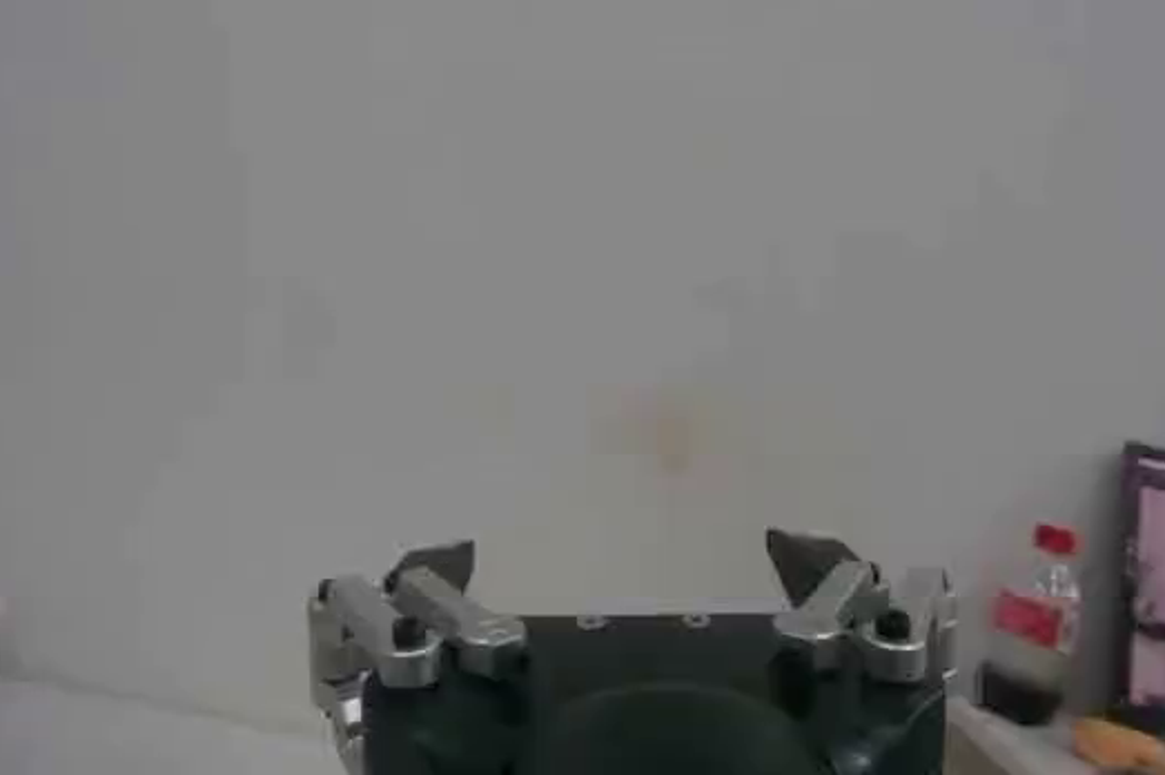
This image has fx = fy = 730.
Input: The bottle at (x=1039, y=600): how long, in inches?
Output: 6.5 inches
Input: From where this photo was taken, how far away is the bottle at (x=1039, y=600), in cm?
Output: 59.6 centimeters
